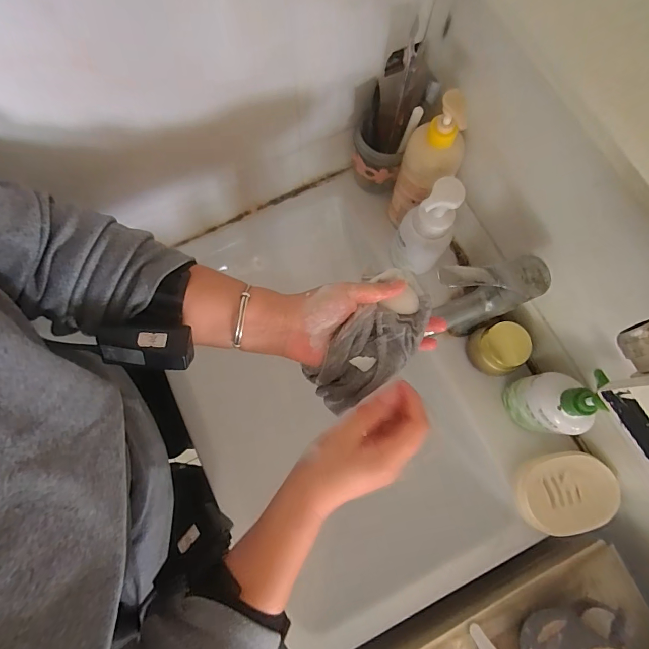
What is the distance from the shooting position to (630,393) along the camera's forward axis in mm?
241

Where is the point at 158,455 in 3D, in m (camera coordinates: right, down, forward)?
(-0.177, 0.140, 0.417)

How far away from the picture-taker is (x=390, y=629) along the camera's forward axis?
47.7 centimetres

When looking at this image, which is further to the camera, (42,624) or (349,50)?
(349,50)

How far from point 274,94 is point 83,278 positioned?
0.947 feet

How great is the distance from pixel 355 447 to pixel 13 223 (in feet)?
0.976

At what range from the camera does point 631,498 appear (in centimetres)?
46.6

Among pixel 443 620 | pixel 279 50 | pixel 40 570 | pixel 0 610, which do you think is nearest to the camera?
pixel 0 610

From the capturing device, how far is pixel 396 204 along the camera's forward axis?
1.798 ft

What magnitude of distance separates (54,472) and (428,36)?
0.525m

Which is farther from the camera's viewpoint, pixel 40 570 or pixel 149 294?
pixel 149 294

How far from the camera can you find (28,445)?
214 mm

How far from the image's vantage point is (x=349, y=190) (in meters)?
0.627

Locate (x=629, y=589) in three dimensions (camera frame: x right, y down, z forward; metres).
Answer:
(0.362, 0.315, 0.462)

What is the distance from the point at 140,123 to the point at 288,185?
0.789 feet

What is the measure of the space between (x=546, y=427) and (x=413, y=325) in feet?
0.754

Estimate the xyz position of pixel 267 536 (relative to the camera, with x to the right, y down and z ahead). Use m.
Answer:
(-0.045, 0.166, 0.305)

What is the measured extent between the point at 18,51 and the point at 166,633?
433mm

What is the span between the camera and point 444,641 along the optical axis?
44.5cm

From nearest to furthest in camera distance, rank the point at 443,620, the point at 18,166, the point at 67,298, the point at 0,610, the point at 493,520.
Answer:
1. the point at 0,610
2. the point at 67,298
3. the point at 18,166
4. the point at 443,620
5. the point at 493,520

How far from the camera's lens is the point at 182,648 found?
267 mm

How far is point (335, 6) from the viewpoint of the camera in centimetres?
37.4
